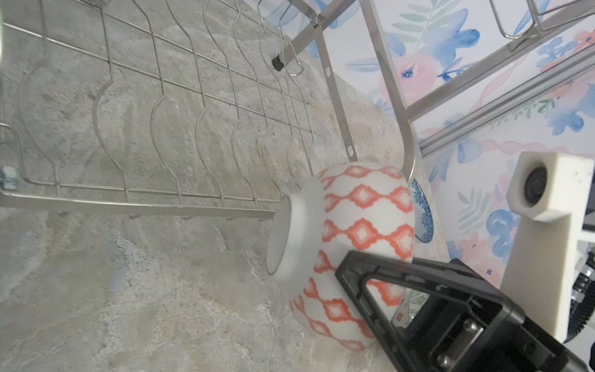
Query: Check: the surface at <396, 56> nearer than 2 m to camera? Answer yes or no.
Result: yes
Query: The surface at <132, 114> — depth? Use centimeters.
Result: about 31.5 cm
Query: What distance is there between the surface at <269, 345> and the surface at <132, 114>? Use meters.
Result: about 0.217 m
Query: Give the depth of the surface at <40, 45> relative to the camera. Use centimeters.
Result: about 28.9 cm
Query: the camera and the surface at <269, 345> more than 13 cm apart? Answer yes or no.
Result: yes
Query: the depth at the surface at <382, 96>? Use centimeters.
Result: about 73.3 cm
